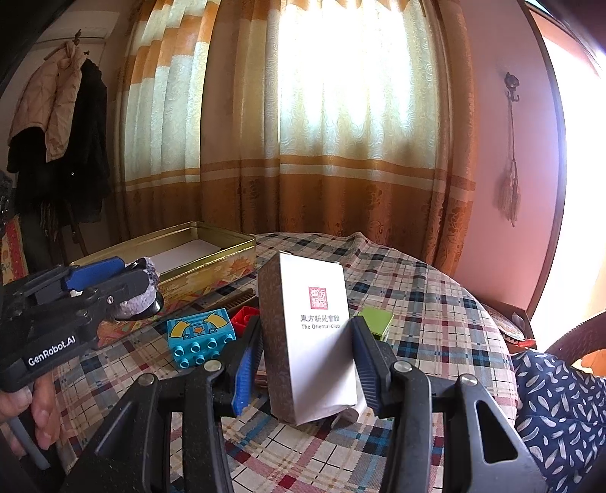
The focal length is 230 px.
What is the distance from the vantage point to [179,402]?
6.1 cm

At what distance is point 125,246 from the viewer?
322 mm

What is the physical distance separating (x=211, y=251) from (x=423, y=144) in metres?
0.631

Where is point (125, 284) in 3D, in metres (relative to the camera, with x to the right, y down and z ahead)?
(-0.120, 0.016, 0.120)

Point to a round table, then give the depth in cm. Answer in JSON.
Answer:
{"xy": [436, 303], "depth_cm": 26.8}

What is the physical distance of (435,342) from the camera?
8.08 inches

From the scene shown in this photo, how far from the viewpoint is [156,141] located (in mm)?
914

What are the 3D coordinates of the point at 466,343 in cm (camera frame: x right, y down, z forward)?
(17.0, 8.6, 19.2)

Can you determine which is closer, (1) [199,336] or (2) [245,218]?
(1) [199,336]

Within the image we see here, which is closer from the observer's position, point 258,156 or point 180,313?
point 180,313

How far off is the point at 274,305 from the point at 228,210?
815 mm

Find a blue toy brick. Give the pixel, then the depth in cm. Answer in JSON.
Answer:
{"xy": [201, 336], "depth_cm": 18.2}

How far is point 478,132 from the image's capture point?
44.5 centimetres

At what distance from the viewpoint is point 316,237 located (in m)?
0.505

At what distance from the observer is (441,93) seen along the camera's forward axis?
438 millimetres

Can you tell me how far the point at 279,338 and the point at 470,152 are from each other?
67.1cm

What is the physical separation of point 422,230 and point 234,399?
69.0cm

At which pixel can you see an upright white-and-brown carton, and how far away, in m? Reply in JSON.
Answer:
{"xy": [314, 341], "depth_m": 0.095}

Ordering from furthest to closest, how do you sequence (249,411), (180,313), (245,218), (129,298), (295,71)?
(245,218)
(295,71)
(180,313)
(249,411)
(129,298)

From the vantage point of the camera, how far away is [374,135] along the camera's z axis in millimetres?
591
